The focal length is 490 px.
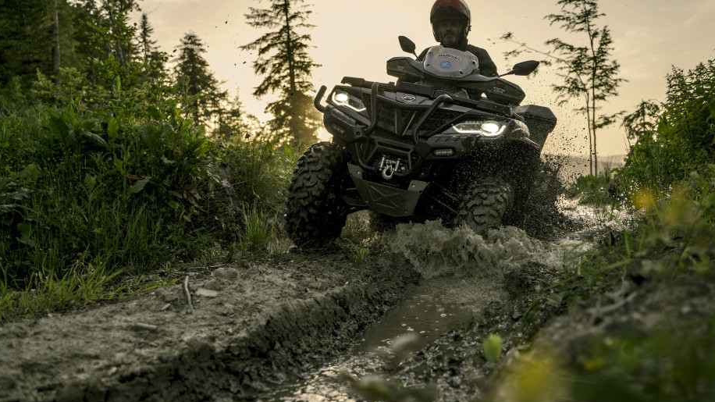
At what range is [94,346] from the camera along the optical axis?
6.60ft

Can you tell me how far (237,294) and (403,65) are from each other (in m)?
3.41

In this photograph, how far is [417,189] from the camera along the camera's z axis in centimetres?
408

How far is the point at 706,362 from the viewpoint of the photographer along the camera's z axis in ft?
2.77

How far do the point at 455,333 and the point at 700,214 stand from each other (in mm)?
1208

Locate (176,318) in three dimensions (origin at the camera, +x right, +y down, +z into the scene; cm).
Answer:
(-87, 56, 240)

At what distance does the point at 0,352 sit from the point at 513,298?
256 centimetres

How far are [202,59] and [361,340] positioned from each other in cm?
3128

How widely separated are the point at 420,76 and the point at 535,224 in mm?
2059

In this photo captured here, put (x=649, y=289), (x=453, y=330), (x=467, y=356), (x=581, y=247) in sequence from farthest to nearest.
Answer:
(x=581, y=247)
(x=453, y=330)
(x=467, y=356)
(x=649, y=289)

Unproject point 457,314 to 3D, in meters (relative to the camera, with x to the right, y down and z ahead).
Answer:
(0.62, 0.71, 3.08)

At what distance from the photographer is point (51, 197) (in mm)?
3688

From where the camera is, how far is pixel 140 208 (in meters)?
3.84

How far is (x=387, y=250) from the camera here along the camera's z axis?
4602mm

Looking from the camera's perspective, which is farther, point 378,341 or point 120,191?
point 120,191

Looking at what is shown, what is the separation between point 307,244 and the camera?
15.3ft

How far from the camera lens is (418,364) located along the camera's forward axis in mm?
2217

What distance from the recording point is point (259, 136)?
6.94 meters

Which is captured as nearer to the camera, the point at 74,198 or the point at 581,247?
the point at 74,198

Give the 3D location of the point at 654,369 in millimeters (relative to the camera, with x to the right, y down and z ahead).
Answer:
(528, 299, 876)

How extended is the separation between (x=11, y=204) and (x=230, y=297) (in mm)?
1919

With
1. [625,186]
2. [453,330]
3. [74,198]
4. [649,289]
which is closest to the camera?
[649,289]

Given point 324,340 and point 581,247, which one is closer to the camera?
point 324,340
